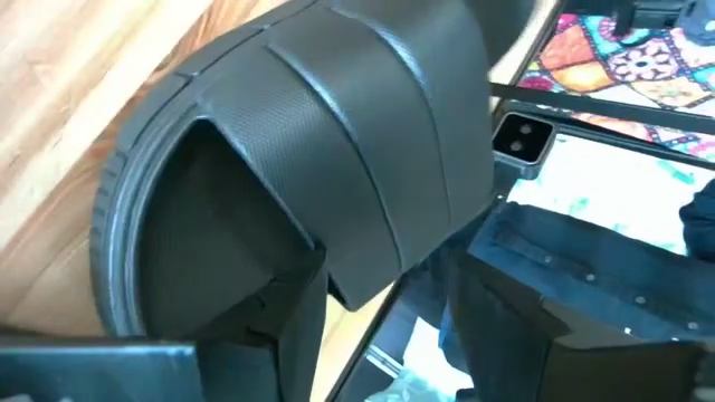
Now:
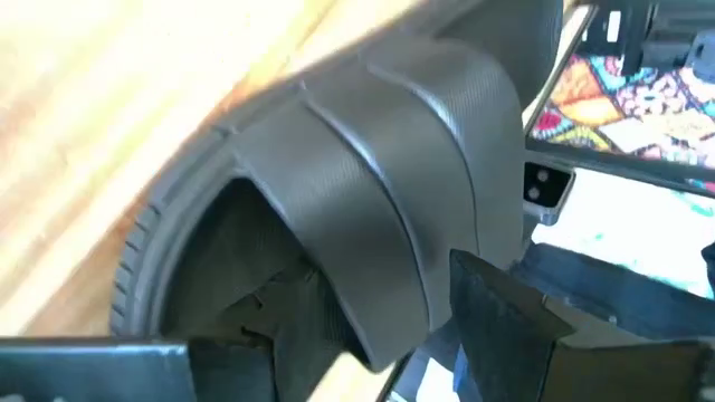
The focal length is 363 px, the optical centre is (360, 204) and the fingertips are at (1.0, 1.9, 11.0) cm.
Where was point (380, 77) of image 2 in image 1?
[344, 16]
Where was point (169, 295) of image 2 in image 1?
[143, 236]
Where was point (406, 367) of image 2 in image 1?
[386, 318]
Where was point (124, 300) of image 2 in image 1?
[100, 242]
